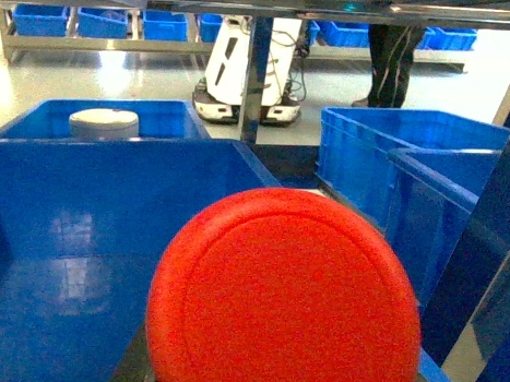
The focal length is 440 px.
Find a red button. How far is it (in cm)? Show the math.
Pixel: (283, 320)
Edge pixels: (146, 316), (418, 316)
Size in pixels = 418 − 146 = 272 px
Physical size ≈ 3.9 cm
Distance from the camera = focal length × physical size ÷ size in pixels = 440 × 3.9 ÷ 272 = 6.3 cm
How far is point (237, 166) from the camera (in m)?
0.560
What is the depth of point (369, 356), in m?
0.061
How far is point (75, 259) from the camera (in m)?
0.609
